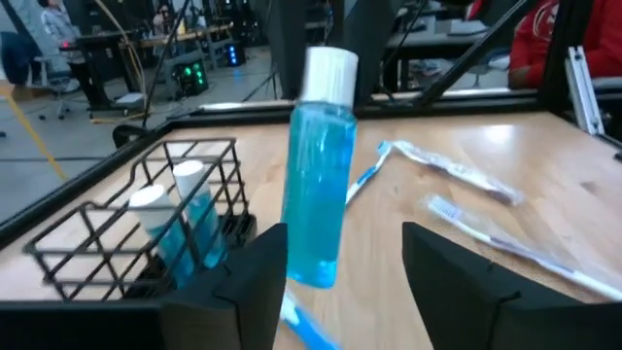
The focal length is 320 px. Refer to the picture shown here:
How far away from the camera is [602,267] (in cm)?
24.5

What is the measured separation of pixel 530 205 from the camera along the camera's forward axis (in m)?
0.324

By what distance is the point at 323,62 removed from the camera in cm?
11.4

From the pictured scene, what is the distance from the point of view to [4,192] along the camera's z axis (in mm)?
2412

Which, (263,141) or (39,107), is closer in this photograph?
(263,141)

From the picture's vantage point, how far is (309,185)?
120 mm

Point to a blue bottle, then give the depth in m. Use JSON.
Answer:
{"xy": [320, 185], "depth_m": 0.120}

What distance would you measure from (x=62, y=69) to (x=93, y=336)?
5.009m

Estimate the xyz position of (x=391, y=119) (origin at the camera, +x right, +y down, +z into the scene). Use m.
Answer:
(0.148, -0.112, 0.599)

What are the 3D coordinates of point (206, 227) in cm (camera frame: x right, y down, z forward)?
(-7.7, 3.5, 22.7)

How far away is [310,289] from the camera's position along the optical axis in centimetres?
25.5

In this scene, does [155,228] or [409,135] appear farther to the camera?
[409,135]

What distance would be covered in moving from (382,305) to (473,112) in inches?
18.62

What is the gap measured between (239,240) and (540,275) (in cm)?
25.4

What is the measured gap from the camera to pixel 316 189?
120 mm

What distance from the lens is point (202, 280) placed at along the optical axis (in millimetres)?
66

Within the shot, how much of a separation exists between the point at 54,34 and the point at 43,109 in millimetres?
985

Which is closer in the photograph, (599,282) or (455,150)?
(599,282)
